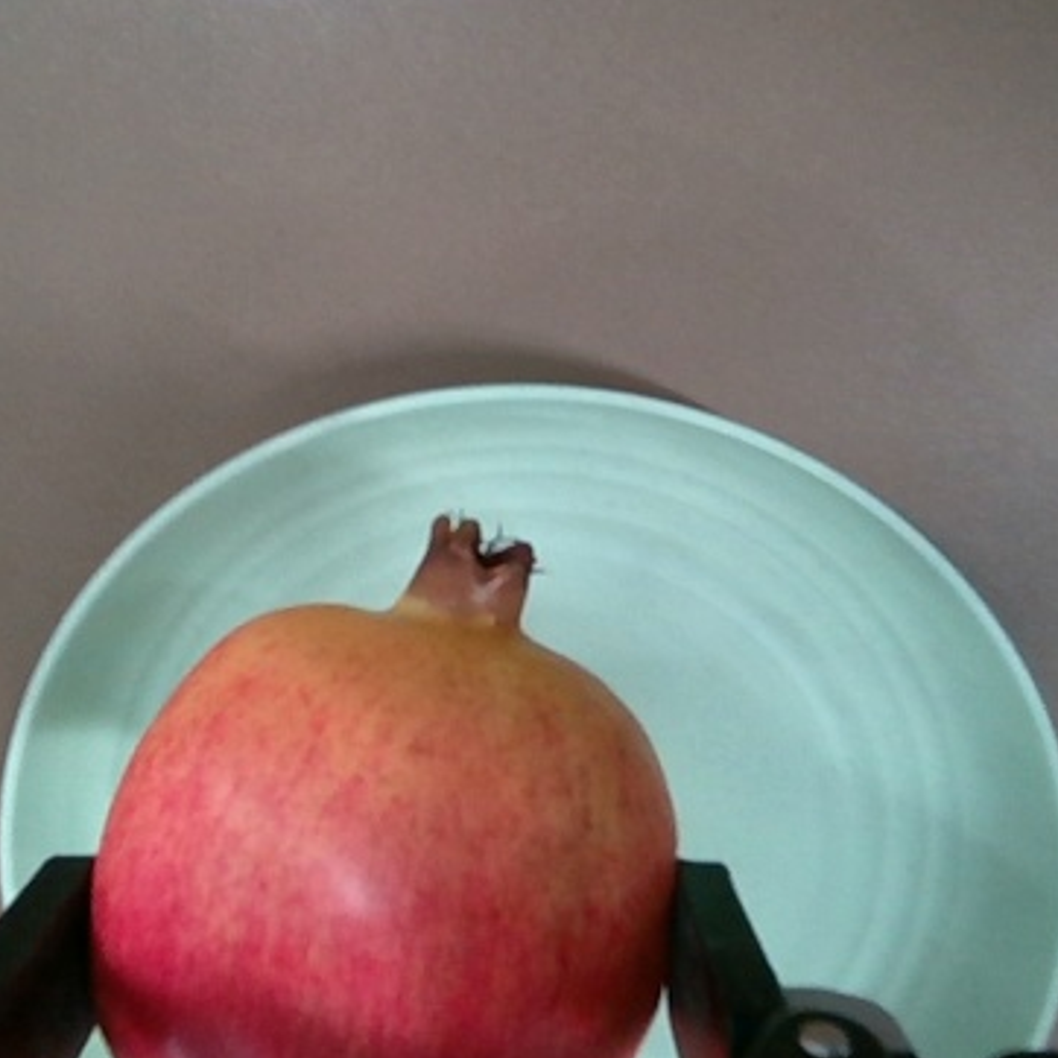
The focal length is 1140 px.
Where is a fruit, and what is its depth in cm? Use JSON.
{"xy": [387, 872], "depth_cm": 11.9}
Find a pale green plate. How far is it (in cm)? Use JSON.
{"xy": [834, 702], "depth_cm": 23.9}
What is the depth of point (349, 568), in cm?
24.0
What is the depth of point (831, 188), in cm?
22.3
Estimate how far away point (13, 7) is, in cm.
22.4
